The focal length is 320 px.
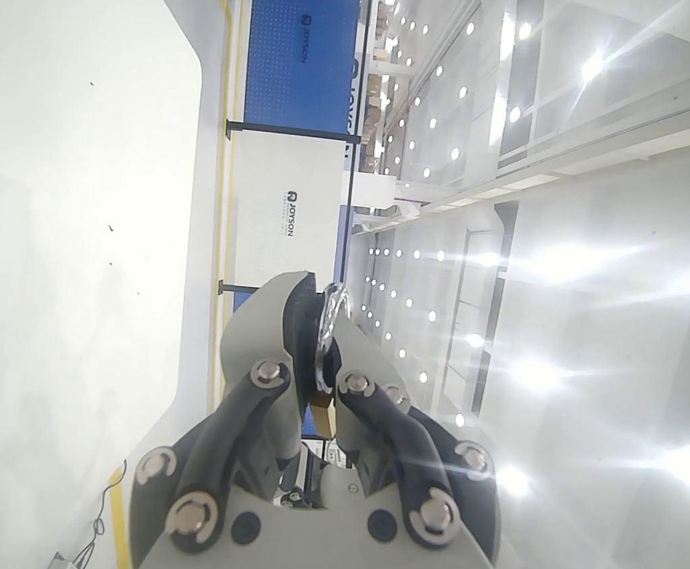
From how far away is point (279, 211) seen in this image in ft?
9.420

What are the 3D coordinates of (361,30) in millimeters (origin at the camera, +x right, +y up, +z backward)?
(139, 2100, -2727)

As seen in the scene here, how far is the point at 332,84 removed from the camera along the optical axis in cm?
274.5

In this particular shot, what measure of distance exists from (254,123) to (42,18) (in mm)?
2861

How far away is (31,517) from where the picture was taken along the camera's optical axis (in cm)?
23.4

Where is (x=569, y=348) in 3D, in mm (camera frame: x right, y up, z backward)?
(3055, -866, -4383)

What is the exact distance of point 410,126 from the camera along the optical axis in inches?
362.25

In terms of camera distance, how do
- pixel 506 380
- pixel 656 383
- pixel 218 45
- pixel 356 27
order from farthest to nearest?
pixel 506 380, pixel 656 383, pixel 356 27, pixel 218 45

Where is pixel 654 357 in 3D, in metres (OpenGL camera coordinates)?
(3.370, -0.781, -3.423)

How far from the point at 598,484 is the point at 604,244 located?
2966 mm

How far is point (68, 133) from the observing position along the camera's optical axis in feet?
0.830

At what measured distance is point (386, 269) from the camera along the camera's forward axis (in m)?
9.745

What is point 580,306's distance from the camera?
14.158 ft

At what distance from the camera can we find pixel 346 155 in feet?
9.383

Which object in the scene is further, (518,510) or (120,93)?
(518,510)

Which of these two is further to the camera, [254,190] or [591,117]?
[591,117]

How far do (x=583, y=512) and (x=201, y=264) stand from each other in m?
5.331

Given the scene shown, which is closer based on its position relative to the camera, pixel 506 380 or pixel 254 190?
pixel 254 190

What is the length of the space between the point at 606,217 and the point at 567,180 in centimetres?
90.6

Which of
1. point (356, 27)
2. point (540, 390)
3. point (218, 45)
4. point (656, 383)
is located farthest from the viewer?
point (540, 390)

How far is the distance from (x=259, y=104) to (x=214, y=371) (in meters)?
2.475

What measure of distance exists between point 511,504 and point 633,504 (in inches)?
76.97

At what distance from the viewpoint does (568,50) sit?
4.682m
